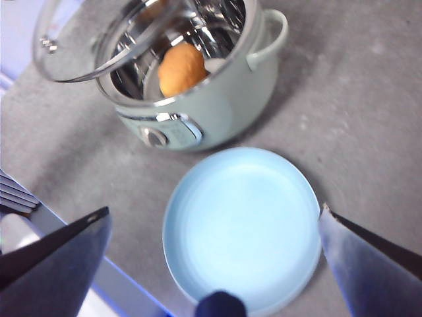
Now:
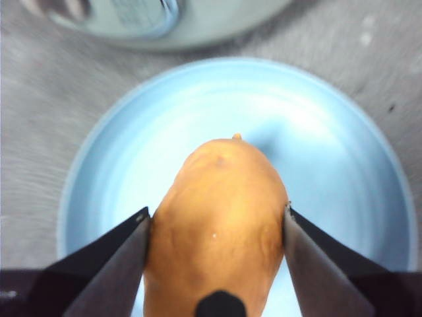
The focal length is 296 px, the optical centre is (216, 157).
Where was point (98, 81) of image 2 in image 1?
[175, 169]
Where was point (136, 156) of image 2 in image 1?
[193, 201]
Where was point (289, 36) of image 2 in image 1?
[264, 132]
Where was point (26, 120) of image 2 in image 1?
[144, 193]
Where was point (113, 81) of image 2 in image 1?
[182, 168]
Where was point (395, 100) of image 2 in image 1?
[321, 154]
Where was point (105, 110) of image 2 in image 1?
[178, 182]
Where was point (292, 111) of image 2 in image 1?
[265, 168]
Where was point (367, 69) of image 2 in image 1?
[305, 141]
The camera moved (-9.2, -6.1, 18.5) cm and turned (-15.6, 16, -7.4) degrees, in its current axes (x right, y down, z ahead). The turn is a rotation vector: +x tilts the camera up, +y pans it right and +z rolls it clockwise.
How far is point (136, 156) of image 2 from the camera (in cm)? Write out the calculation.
Match in image 1: (193, 201)
Lens distortion: small
With the camera's turn undone = (193, 201) rotated by (15.6, -16, 7.4) degrees = (105, 111)
Parallax in y = 111 − 156 = -45 px
Pixels from centre = 111 − 157 = -46 px
Depth = (focal length × move down − pixels from centre × move ahead) / parallax = (296 × (-6.1) − (-46) × 18.5) / (-45) = (-1805.6 − (-851)) / (-45) = -954.6 / (-45) = 21.2 cm
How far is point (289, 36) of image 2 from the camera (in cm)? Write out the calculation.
Match in image 1: (264, 132)
Lens distortion: small
With the camera's turn undone = (264, 132) rotated by (15.6, -16, 7.4) degrees = (189, 48)
Parallax in x = 189 − 289 = -100 px
Pixels from centre = 189 − 216 = -27 px
Depth = (focal length × move right − pixels from centre × move ahead) / parallax = (296 × (-9.2) − (-27) × 18.5) / (-100) = (-2723.2 − (-499.5)) / (-100) = -2223.7 / (-100) = 22.2 cm
